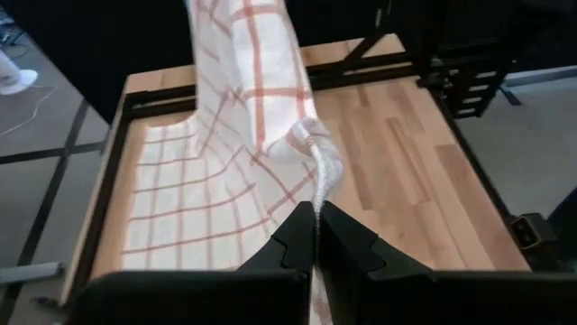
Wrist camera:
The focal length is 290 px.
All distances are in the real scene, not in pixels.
the spot at pixel (384, 209)–the spot at pixel (178, 242) distance: 383 millimeters
depth reading for the spot at pixel (166, 78): 834 millimeters
nearer item, the spot at pixel (526, 188) vs the spot at pixel (457, 210): The spot at pixel (457, 210)
the spot at pixel (4, 89) distance from lens: 2457 millimeters
